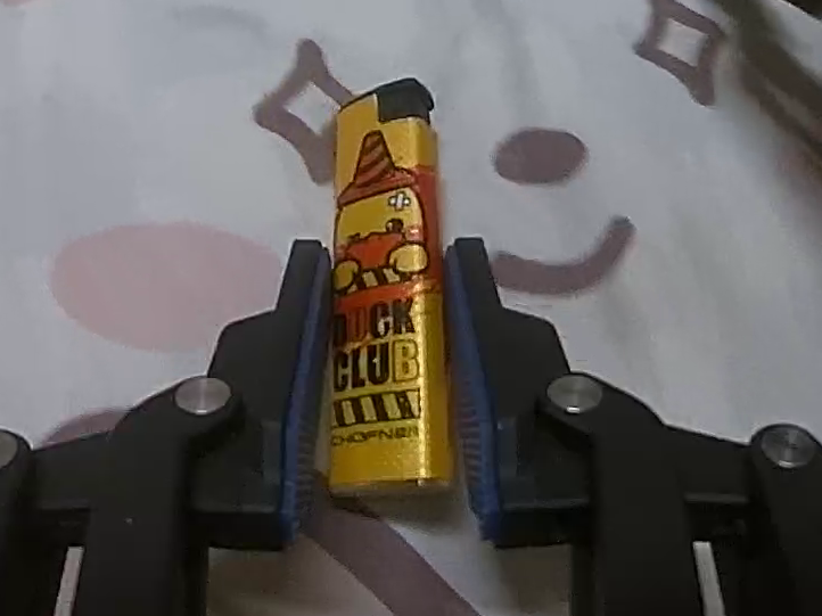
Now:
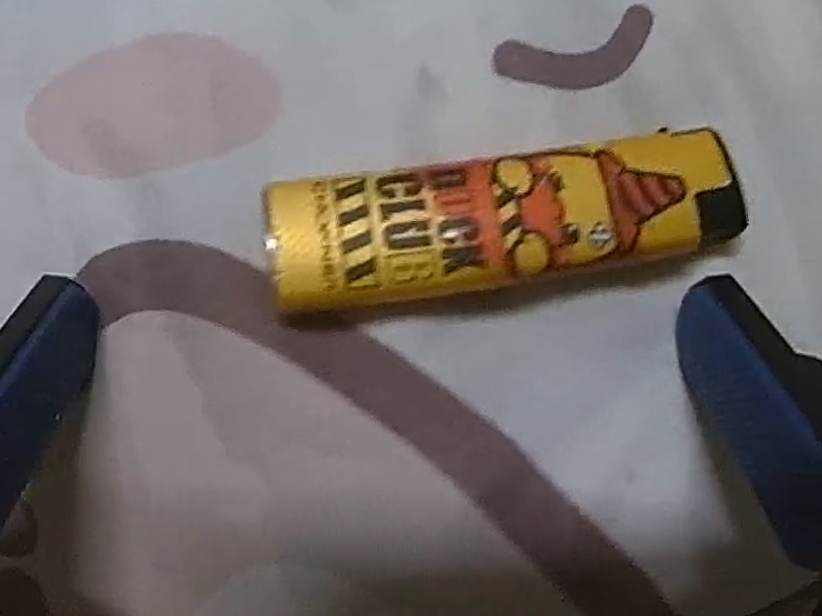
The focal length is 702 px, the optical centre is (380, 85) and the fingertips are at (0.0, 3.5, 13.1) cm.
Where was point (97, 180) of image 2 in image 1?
[112, 344]
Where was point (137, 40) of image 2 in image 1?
[158, 223]
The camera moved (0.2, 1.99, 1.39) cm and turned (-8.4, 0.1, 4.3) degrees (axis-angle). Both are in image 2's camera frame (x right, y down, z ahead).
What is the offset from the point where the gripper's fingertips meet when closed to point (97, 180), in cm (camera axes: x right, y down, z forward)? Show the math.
Match in image 1: (112, 344)
Lens distortion: too large to triangulate
Depth by eye ~ 11.6 cm
Right of the camera ~ -5.0 cm
Down from the camera ~ 1.7 cm
Offset = (right, down, depth) - fingertips = (-5.0, 1.7, 11.6) - (0.0, 3.5, 13.1) = (-5.0, -1.8, -1.5) cm
Between the fingers? no
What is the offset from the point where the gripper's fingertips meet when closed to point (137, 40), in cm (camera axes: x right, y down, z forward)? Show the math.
Match in image 1: (158, 223)
Lens distortion: too large to triangulate
Depth by eye ~ 12.8 cm
Right of the camera ~ -4.6 cm
Down from the camera ~ -0.9 cm
Offset = (right, down, depth) - fingertips = (-4.6, -0.9, 12.8) - (0.0, 3.5, 13.1) = (-4.6, -4.4, -0.3) cm
Between the fingers? no
